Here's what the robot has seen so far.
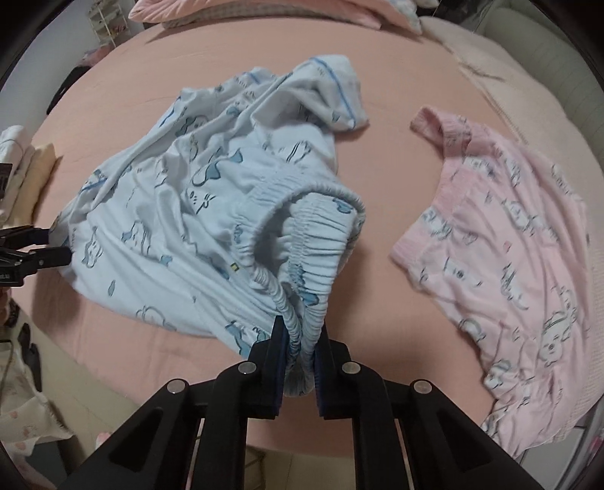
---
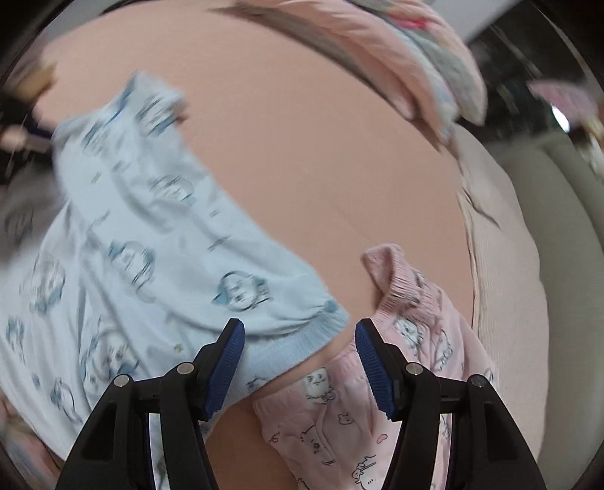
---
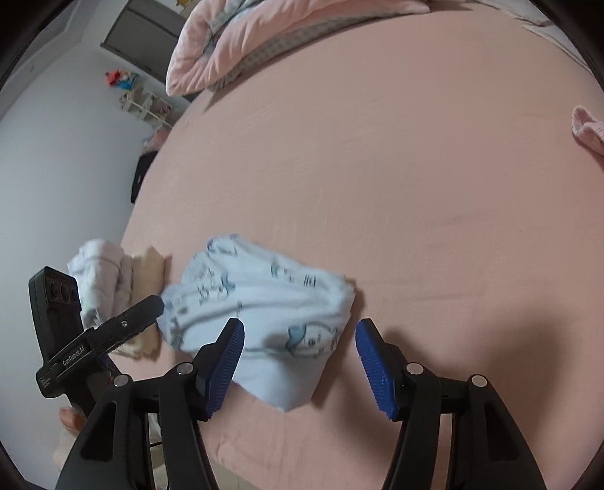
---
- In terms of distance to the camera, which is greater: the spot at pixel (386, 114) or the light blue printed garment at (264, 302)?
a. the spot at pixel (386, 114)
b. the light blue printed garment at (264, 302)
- a
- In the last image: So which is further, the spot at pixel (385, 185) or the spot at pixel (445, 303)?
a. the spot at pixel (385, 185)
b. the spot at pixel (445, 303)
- a
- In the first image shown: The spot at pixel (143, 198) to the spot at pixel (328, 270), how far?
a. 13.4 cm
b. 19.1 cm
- b
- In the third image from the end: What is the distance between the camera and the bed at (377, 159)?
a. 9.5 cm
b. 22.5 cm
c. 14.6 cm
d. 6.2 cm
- b
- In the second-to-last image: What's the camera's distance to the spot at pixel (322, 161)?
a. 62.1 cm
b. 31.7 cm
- b
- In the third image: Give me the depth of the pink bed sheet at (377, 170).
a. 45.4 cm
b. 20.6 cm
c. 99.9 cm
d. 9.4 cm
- b
